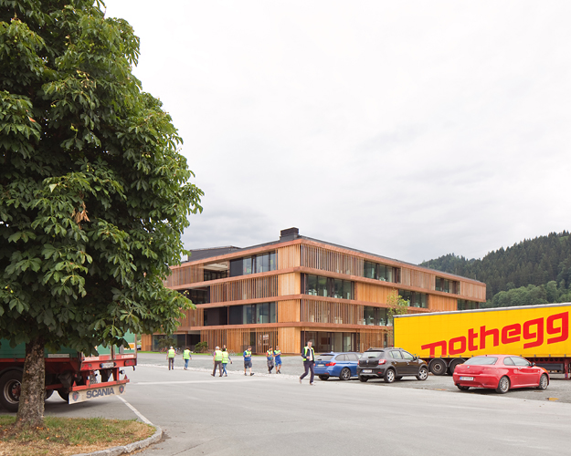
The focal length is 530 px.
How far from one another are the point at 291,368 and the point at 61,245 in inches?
1149

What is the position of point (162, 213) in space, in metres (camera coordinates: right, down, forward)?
(-2.16, -0.25, 9.30)

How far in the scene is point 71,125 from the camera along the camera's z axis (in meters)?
8.30

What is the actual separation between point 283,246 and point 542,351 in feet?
105

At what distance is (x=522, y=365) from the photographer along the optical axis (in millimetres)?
19047

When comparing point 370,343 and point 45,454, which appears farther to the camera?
point 370,343

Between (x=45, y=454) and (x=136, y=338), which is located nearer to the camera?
(x=45, y=454)

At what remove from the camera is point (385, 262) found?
63844 millimetres

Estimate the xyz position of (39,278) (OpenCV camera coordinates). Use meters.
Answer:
(-3.42, 0.71, 7.39)

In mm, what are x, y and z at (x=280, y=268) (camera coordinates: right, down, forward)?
(-551, 4090, 53469)

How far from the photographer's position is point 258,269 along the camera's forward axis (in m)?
57.1

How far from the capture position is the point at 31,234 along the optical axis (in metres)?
7.58

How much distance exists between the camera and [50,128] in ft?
28.5

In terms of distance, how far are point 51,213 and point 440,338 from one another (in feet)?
76.6

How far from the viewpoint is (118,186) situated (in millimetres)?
8352

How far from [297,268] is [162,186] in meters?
42.5

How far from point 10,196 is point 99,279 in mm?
1952

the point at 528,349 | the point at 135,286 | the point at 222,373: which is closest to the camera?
the point at 135,286

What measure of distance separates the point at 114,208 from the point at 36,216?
1374mm

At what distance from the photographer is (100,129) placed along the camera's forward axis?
8961 millimetres

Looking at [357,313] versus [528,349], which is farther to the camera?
[357,313]

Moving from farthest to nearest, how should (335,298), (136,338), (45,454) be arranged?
(335,298), (136,338), (45,454)

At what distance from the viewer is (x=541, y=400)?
16359 mm
